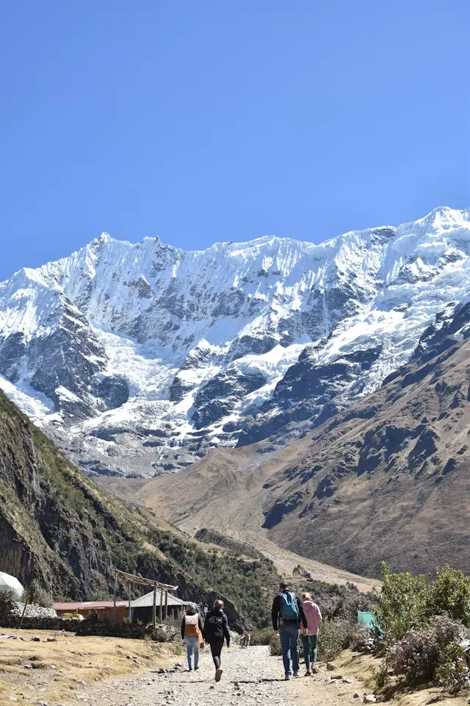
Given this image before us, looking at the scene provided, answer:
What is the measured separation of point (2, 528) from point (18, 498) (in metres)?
7.95

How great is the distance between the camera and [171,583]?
75812 millimetres

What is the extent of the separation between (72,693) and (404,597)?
10.9 meters

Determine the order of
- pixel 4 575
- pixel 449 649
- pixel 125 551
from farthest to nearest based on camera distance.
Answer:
pixel 125 551 → pixel 4 575 → pixel 449 649

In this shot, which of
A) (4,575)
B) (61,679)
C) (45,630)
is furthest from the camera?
(4,575)

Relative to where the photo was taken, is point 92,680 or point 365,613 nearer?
point 92,680

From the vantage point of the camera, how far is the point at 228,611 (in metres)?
77.4

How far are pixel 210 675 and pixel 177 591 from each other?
177ft

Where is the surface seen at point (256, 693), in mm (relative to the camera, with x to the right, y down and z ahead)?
(454, 7128, 18188)

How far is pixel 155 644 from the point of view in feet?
105

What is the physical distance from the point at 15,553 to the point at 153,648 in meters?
22.2

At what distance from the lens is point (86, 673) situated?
20.6 m

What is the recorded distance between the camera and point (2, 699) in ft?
50.7

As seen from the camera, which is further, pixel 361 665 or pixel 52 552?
pixel 52 552

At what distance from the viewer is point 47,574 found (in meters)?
54.1

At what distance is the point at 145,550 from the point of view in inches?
3046

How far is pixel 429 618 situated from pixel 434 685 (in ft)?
12.4

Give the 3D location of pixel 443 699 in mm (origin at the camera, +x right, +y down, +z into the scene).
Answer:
(3445, 5709, 14320)

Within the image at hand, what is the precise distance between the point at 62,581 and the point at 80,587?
10.1ft

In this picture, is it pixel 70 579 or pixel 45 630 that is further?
pixel 70 579

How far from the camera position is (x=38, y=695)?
1672cm

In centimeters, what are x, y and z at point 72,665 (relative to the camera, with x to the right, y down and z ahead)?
(-398, 764, 2123)

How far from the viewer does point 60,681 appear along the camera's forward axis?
61.7 ft
